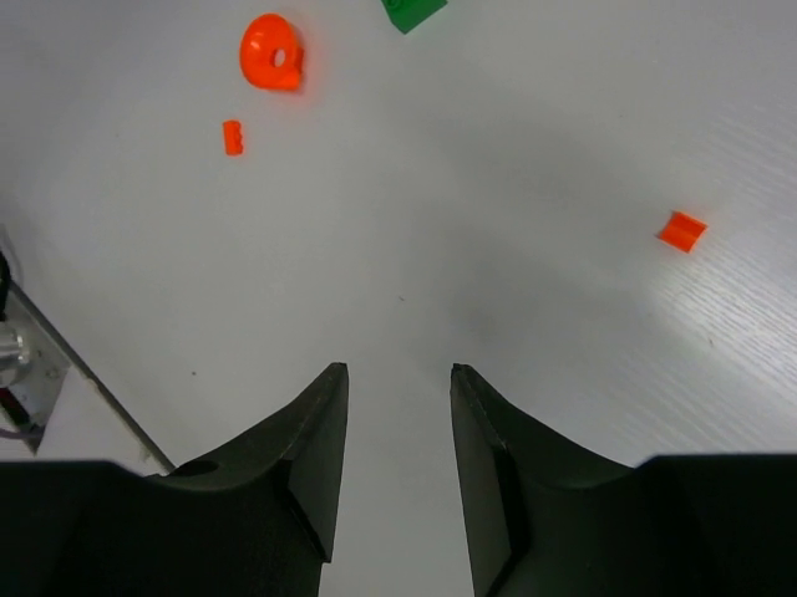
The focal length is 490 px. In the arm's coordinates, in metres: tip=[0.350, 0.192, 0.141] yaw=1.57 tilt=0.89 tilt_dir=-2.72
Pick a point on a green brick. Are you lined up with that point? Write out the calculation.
Green brick: at (411, 19)
Where the gripper would land if lowered straight down: (520, 324)
Error right in the image ≈ -0.062 m
Error up in the image ≈ 0.182 m
Image right, in the arm's axes = (cos(yaw), sin(yaw)) = (cos(1.57), sin(1.57)) = (0.001, 1.000)
Image up, in the arm's axes = (-sin(yaw), cos(yaw)) = (-1.000, 0.001)
Move = error right × image right + error up × image up = -0.062 × (0.001, 1.000) + 0.182 × (-1.000, 0.001) = (-0.182, -0.062) m
New position = tip + move = (0.350, 0.192) + (-0.182, -0.062) = (0.168, 0.130) m
Distance to move = √((-0.182)² + (-0.062)²) = 0.192 m
Lined up (within 0.02 m)? 0.192 ≥ 0.02, so no
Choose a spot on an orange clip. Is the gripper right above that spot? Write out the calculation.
Orange clip: at (269, 55)
Where the gripper would land if lowered straight down: (520, 324)
Error right in the image ≈ -0.169 m
Error up in the image ≈ 0.182 m
Image right, in the arm's axes = (cos(yaw), sin(yaw)) = (cos(1.57), sin(1.57)) = (0.001, 1.000)
Image up, in the arm's axes = (-sin(yaw), cos(yaw)) = (-1.000, 0.001)
Move = error right × image right + error up × image up = -0.169 × (0.001, 1.000) + 0.182 × (-1.000, 0.001) = (-0.182, -0.169) m
New position = tip + move = (0.350, 0.192) + (-0.182, -0.169) = (0.168, 0.023) m
Distance to move = √((-0.182)² + (-0.169)²) = 0.248 m
Lined up (within 0.02 m)? 0.248 ≥ 0.02, so no
